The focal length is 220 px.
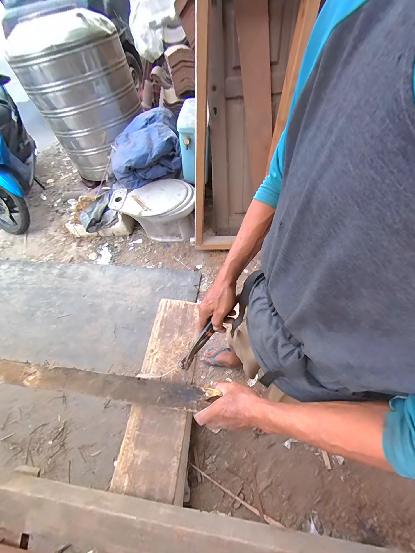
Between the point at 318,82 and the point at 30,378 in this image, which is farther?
the point at 30,378

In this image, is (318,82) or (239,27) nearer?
(318,82)

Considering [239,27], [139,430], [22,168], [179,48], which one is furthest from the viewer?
[22,168]

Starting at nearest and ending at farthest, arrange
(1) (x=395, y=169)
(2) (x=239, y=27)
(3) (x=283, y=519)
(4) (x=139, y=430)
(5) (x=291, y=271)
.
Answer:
(1) (x=395, y=169), (5) (x=291, y=271), (4) (x=139, y=430), (3) (x=283, y=519), (2) (x=239, y=27)

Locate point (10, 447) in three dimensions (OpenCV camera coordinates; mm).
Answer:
(-965, 837, 1068)

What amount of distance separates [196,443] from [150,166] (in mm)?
1639

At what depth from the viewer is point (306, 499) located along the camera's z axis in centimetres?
91.4

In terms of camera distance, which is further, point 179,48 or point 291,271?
point 179,48

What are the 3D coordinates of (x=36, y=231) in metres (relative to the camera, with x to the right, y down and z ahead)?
(-1.553, -0.410, 1.984)

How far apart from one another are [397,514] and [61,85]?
3.024 metres

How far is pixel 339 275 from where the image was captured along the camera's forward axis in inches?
8.08

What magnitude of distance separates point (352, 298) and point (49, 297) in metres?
1.858

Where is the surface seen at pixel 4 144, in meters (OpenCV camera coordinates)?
(-1.694, -1.100, 1.825)

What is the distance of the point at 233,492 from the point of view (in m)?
0.944

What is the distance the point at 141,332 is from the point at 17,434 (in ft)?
2.479

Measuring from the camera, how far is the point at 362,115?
16.0 centimetres

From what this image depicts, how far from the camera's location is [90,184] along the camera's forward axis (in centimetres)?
226.9

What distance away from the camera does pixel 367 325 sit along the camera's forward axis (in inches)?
8.14

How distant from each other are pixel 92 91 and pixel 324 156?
243.4 centimetres

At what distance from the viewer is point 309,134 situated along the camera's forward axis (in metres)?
0.233

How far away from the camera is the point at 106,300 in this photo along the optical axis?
152.5 cm

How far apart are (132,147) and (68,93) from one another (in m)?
0.770

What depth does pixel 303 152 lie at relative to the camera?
239 millimetres
